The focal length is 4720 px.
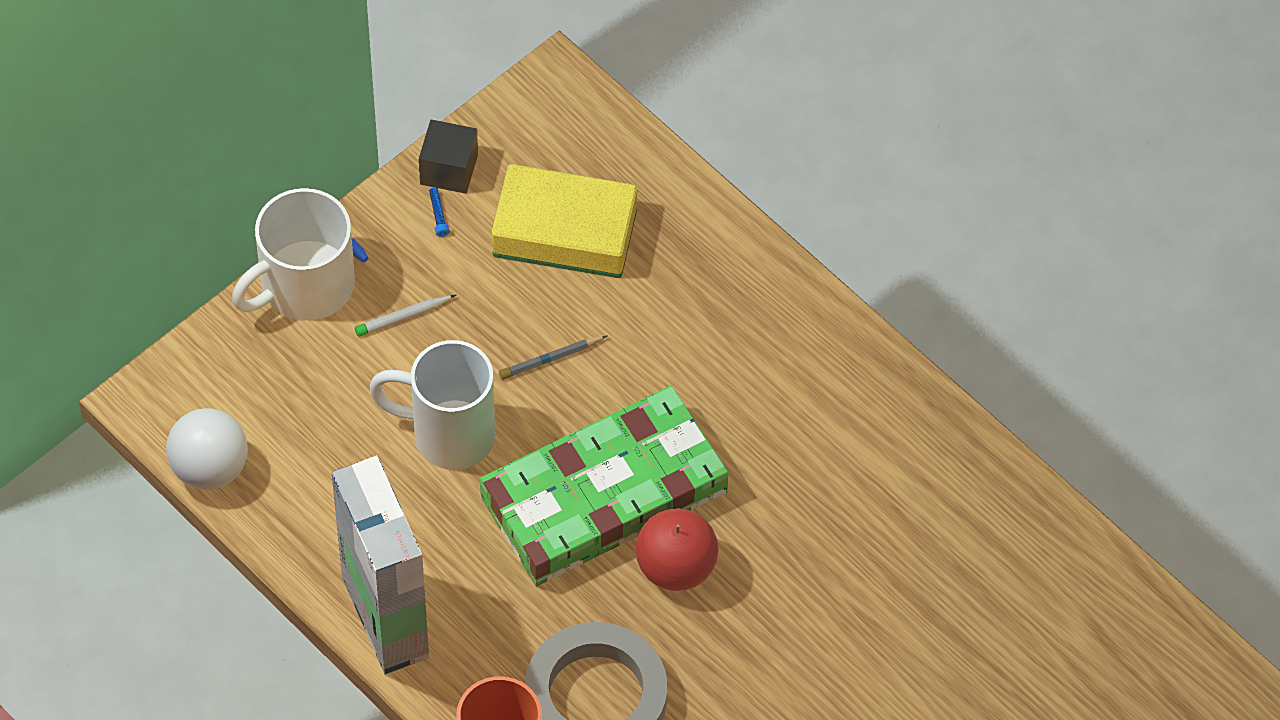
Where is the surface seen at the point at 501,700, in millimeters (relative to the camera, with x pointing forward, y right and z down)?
(3728, -109, 269)

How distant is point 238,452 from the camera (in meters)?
3.850

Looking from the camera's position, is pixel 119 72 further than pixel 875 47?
No

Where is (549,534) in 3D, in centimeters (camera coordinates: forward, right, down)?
(382.9, -7.3, 14.2)

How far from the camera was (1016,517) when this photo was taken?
3881 mm

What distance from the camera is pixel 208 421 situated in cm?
384.5

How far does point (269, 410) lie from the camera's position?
12.880 ft

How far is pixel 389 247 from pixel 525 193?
126mm

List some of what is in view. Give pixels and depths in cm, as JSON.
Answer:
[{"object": "mug", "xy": [301, 257], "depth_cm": 399.7}]

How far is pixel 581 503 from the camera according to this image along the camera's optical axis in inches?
151.31

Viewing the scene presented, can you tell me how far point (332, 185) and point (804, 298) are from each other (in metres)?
0.815

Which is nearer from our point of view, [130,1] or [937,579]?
[937,579]

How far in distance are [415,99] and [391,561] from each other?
1.230 meters

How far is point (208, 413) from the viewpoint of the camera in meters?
3.853

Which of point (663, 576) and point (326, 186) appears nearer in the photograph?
point (663, 576)

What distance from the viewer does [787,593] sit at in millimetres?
3844

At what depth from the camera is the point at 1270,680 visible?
12.491 feet

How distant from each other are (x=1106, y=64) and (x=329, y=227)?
45.26 inches
